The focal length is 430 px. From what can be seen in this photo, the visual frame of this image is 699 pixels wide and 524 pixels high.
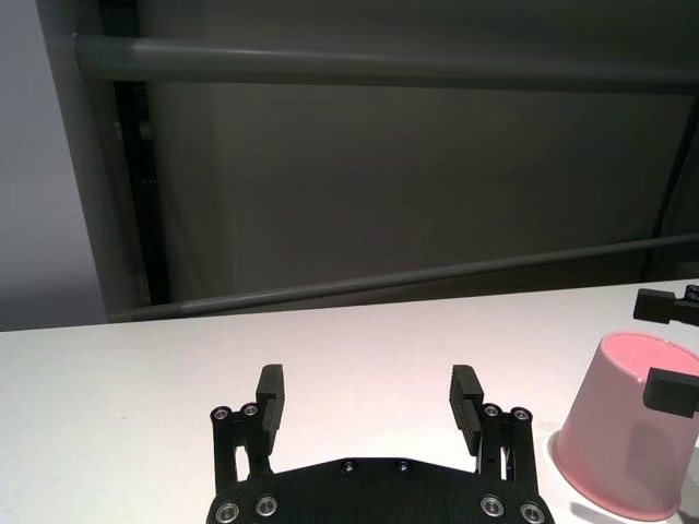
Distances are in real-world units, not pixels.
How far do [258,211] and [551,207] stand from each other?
73.5 centimetres

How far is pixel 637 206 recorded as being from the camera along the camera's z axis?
118.4 cm

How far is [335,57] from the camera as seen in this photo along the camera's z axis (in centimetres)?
56.0

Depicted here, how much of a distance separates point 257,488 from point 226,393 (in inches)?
8.59

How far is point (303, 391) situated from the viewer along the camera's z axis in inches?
12.31

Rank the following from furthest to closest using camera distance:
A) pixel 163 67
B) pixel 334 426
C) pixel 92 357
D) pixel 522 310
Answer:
pixel 163 67 → pixel 522 310 → pixel 92 357 → pixel 334 426

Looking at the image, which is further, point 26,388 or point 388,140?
point 388,140

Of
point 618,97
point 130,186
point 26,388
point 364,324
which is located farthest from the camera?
point 618,97

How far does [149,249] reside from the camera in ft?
2.677

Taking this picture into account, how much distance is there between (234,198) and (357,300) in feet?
1.092

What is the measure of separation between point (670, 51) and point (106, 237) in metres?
1.277

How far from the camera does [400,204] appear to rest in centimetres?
92.2

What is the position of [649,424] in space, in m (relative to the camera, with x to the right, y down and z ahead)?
(0.149, 0.080, 0.209)

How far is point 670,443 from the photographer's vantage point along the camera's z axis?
0.694 feet

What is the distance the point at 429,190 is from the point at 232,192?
16.50 inches

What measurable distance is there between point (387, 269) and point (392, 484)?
2.887 ft

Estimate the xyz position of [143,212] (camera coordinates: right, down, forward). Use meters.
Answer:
(-0.374, -0.091, 0.787)

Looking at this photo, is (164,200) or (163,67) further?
(164,200)

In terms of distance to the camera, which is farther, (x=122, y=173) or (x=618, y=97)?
(x=618, y=97)

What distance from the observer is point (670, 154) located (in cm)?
115.0

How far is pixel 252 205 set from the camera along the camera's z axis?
0.816 m

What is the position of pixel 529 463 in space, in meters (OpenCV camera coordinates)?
(0.053, 0.058, 0.122)

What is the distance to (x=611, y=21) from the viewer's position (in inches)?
37.01
